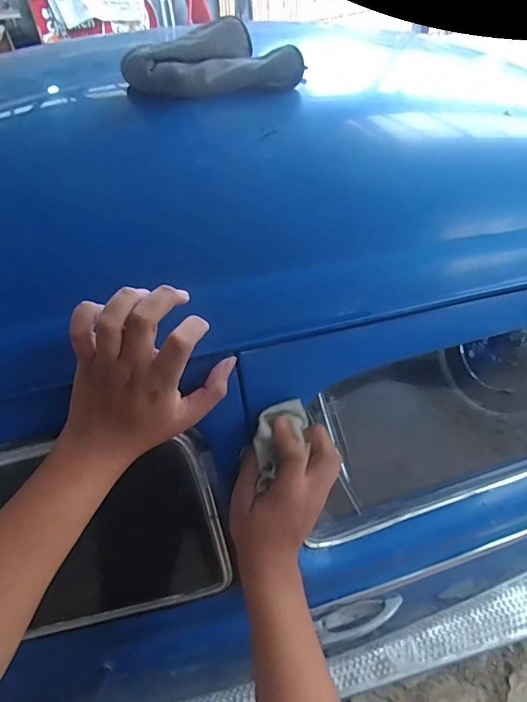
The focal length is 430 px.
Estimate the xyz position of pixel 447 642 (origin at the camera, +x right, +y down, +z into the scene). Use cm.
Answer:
(47.0, 74.4, 109.2)

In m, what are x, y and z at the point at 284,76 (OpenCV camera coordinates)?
(0.025, -0.329, 0.512)

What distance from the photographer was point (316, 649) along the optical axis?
0.38 m

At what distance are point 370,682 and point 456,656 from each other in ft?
0.78

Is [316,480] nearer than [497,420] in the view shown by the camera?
Yes

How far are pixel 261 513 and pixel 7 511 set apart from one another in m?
0.20

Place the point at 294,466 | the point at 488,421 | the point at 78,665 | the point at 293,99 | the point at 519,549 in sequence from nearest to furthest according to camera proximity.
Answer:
the point at 294,466 < the point at 293,99 < the point at 78,665 < the point at 519,549 < the point at 488,421

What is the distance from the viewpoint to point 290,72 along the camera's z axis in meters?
0.51

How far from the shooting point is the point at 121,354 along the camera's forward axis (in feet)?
1.03

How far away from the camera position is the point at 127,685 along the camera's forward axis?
0.65 metres

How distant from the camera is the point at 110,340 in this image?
305 mm

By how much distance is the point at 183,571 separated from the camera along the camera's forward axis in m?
1.08

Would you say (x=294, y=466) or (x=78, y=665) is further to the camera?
(x=78, y=665)

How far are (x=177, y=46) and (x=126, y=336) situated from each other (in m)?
0.39

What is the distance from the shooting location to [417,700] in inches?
45.74

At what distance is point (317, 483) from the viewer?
392 mm

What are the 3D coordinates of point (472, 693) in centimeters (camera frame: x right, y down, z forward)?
(56.6, 92.7, 115.9)

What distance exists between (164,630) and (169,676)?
0.414 feet

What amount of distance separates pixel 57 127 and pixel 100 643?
2.308 ft

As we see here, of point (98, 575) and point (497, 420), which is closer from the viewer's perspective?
point (98, 575)

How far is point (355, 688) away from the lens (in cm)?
104.5

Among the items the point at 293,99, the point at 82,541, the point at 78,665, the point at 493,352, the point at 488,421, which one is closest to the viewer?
the point at 293,99

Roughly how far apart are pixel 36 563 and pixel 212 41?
22.54 inches
